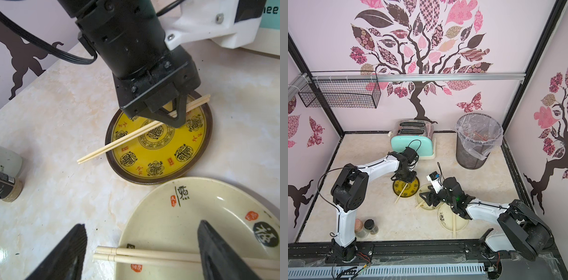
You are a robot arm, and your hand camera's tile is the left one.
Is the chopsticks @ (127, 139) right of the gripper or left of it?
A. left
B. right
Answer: A
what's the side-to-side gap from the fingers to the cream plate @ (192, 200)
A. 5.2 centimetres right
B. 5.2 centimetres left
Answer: A
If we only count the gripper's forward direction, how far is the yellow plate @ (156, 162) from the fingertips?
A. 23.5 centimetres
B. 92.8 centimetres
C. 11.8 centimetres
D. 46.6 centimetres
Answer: C
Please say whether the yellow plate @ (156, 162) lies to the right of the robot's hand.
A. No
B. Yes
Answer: B
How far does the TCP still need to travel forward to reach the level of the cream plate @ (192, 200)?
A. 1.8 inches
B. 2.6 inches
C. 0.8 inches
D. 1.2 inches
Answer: B
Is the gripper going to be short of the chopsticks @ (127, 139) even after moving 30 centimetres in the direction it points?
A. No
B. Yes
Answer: A
